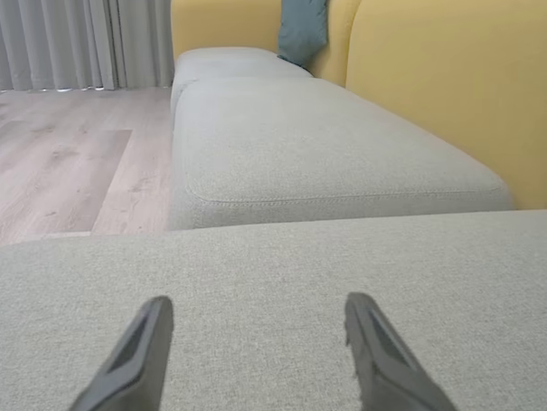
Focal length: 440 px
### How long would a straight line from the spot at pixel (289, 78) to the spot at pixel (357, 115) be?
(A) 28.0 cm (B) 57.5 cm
B

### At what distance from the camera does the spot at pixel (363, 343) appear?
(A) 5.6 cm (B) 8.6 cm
B

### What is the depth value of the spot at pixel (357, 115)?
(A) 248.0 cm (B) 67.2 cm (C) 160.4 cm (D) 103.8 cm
D

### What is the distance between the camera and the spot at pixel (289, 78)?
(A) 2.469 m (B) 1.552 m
B

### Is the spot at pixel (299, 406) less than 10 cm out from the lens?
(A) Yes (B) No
B

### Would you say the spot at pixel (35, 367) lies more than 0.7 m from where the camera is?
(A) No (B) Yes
A

